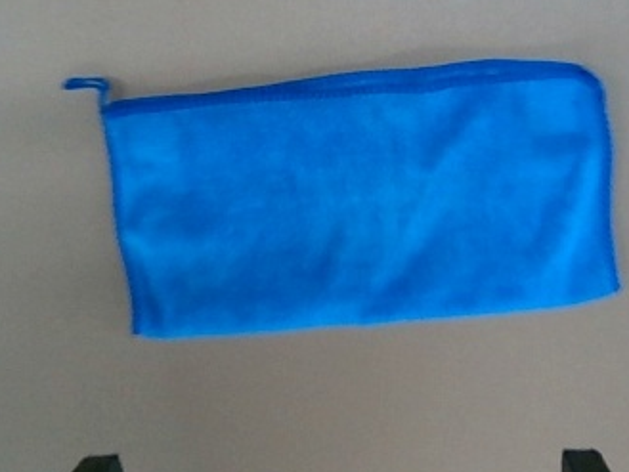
Question: Hey, how wide's the blue cloth? Give it in cm. Just the number.
Answer: 15.1

Question: From end to end, how long is the blue cloth? Give it in cm. Just the number.
Answer: 28.9

Question: what depth is the blue cloth at
Give it in cm. Just the number.
Answer: 43.1

